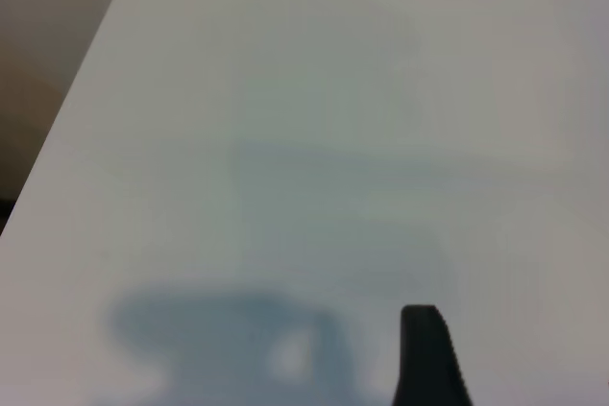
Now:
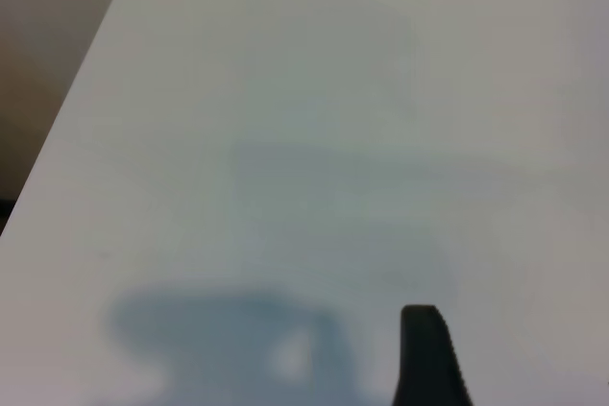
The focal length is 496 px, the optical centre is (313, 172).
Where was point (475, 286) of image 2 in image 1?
[475, 287]
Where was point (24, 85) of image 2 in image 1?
[23, 84]
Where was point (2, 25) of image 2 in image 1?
[1, 24]
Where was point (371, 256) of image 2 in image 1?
[370, 257]
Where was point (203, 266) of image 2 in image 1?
[202, 267]
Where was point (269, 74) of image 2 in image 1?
[268, 74]
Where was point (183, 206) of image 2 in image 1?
[182, 207]
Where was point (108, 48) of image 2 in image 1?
[106, 48]
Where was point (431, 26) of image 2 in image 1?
[431, 25]
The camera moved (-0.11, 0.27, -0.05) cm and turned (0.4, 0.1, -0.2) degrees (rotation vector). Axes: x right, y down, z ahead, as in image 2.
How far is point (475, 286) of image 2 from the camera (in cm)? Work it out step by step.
Match in image 1: (475, 287)
Lens distortion: small
With the camera's turn undone = (475, 287) rotated by (-0.4, -0.1, 0.2) degrees = (474, 291)
Disparity in y = 291 − 286 = 5 px, too small to triangulate
Depth by eye ≈ 27.9 cm
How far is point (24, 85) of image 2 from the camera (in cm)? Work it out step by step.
Match in image 1: (23, 84)
Lens distortion: small
With the camera's turn undone = (23, 84) rotated by (-0.4, -0.1, 0.2) degrees = (22, 86)
Disparity in x = 22 − 24 = -2 px, too small to triangulate
Depth by eye ≈ 74.8 cm
